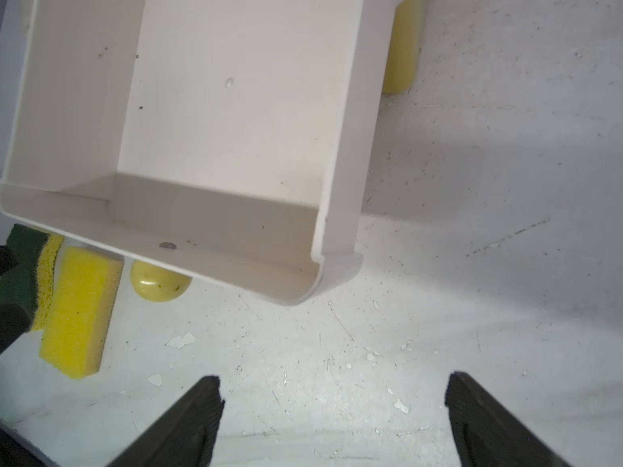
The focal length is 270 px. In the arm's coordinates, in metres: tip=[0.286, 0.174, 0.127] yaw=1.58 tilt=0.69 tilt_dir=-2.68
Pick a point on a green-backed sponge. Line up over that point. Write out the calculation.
Green-backed sponge: pixel (30, 271)
Spot straight below the gripper: (384, 331)
Error right in the picture ≈ -0.408 m
Error up in the picture ≈ 0.039 m
Picture right, in the arm's axes = (cos(yaw), sin(yaw)) = (cos(1.58), sin(1.58)) = (-0.009, 1.000)
Picture up, in the arm's axes = (-sin(yaw), cos(yaw)) = (-1.000, -0.009)
Move = error right × picture right + error up × picture up = -0.408 × (-0.009, 1.000) + 0.039 × (-1.000, -0.009) = (-0.035, -0.408) m
New position = tip + move = (0.286, 0.174) + (-0.035, -0.408) = (0.251, -0.234) m
Distance to move = √((-0.035)² + (-0.408)²) = 0.409 m
Lined up to begin with (within 0.02 m)? 0.409 ≥ 0.02, so no
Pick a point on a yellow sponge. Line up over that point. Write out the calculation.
Yellow sponge: pixel (75, 312)
Spot straight below the gripper: (384, 331)
Error right in the picture ≈ -0.317 m
Error up in the picture ≈ 0.000 m
Picture right, in the arm's axes = (cos(yaw), sin(yaw)) = (cos(1.58), sin(1.58)) = (-0.009, 1.000)
Picture up, in the arm's axes = (-sin(yaw), cos(yaw)) = (-1.000, -0.009)
Move = error right × picture right + error up × picture up = -0.317 × (-0.009, 1.000) + 0.000 × (-1.000, -0.009) = (0.003, -0.317) m
New position = tip + move = (0.286, 0.174) + (0.003, -0.317) = (0.289, -0.143) m
Distance to move = √(0.003² + (-0.317)²) = 0.317 m
Lined up to begin with (within 0.02 m)? 0.317 ≥ 0.02, so no
